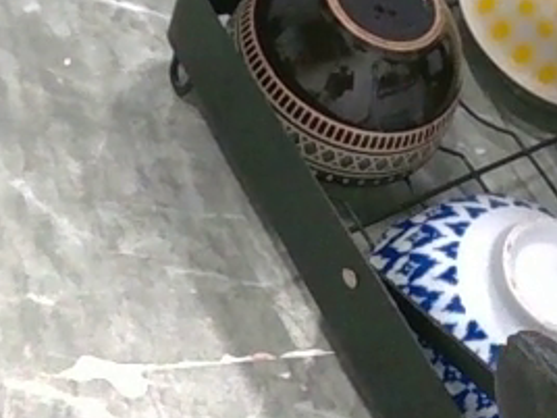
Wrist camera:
(1) Distance of the spot at (485, 292) relative to the rack at (350, 283)? Roughly is fine. Spell it out.
Solution: Five centimetres
(2) What depth would a depth sensor at the camera report for the spot at (485, 292)? Roughly is fine. Spell it out.
Solution: Thirty-four centimetres
(3) What distance separates the rack at (350, 283) from the camera? Roughly is fine. Spell it out.
Solution: Thirty-four centimetres
